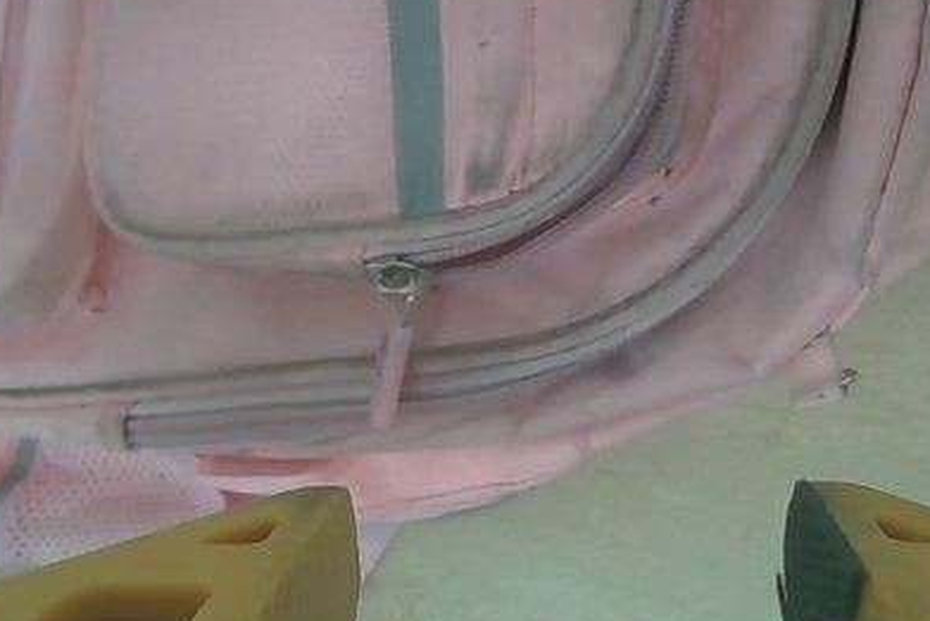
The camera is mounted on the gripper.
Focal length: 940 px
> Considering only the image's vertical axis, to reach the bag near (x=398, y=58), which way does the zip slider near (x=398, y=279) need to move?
up
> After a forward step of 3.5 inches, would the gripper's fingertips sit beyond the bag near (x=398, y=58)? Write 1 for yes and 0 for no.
0
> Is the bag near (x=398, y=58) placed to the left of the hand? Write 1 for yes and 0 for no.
1
